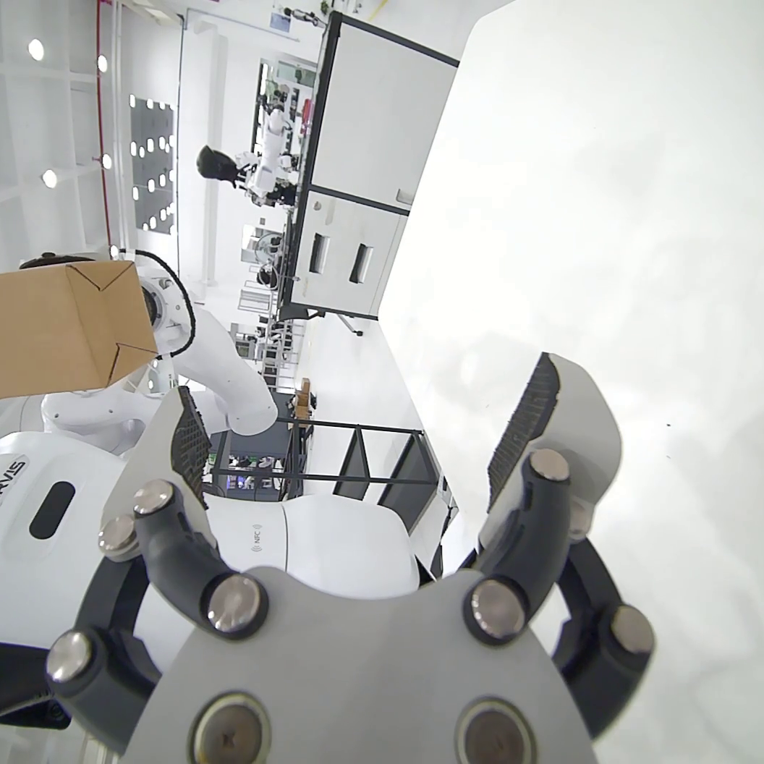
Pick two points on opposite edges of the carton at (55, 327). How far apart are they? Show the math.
Actual size ≈ 8.1 cm
Edges: (47, 267), (64, 392)
Apparent size = √((64 − 47)² + (392 − 267)²) = 126 px
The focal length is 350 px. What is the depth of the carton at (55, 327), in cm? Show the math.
Depth = focal length × actual size / apparent size = 350 × 8.1 / 126 = 22.5 cm
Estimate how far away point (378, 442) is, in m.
2.660
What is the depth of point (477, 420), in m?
0.434
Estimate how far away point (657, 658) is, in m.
0.207
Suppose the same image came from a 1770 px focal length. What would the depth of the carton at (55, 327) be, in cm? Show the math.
Depth = focal length × actual size / apparent size = 1770 × 8.1 / 126 = 113.8 cm
